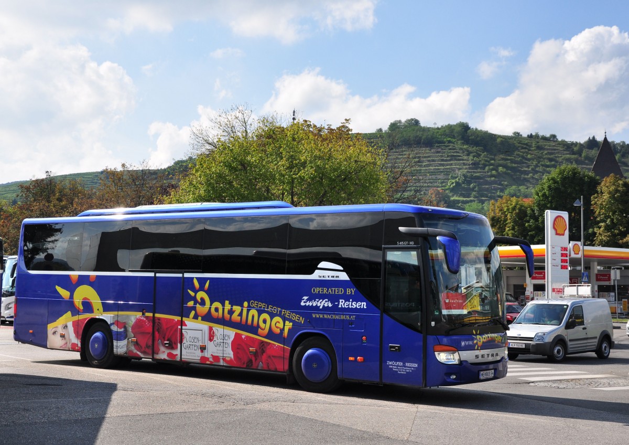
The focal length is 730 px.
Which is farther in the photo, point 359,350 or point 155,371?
point 155,371

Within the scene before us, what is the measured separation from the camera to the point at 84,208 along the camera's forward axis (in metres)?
75.7

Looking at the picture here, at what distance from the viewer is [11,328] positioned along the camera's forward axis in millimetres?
31484

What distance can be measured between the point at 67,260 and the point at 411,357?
9.10 meters

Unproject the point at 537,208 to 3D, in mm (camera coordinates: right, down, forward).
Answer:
(23098, -1493, 75312)

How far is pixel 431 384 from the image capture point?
11727mm

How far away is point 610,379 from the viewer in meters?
17.0

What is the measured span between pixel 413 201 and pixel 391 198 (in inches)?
407

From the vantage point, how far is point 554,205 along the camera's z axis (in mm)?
73688

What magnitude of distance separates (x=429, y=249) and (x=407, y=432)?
3770mm

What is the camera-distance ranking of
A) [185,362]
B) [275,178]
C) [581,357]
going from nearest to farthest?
[185,362], [581,357], [275,178]

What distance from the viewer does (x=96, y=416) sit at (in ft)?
30.6

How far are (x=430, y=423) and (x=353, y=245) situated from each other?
3.87 metres

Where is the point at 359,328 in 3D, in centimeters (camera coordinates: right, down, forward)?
(78, 182, 1253)

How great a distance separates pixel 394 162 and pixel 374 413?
1962 inches

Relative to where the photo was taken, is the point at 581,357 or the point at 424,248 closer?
the point at 424,248

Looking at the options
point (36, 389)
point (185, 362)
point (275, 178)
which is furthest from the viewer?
point (275, 178)

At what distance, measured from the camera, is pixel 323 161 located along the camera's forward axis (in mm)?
39562

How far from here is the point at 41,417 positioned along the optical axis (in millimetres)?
9133

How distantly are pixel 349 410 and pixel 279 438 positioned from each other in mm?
2542

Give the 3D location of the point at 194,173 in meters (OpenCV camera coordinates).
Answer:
(-6.85, -2.80, 41.56)

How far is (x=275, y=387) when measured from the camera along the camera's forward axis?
1380 centimetres

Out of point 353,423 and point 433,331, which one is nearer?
point 353,423
